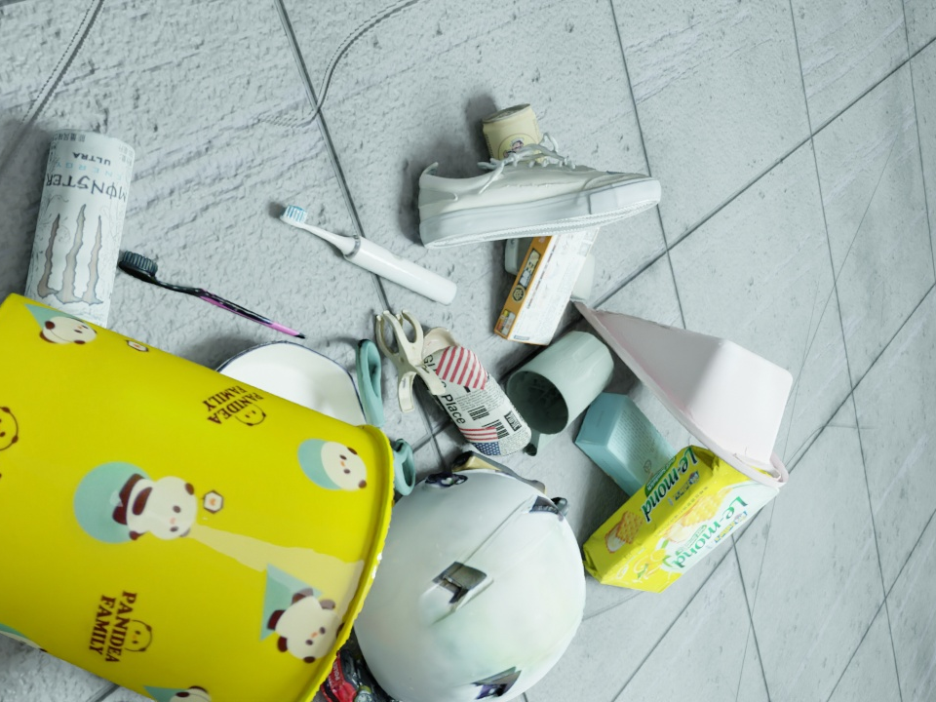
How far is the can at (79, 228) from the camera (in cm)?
64.6
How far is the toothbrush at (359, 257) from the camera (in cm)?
85.9
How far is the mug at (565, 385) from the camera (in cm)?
103.4
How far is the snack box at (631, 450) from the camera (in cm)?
115.1
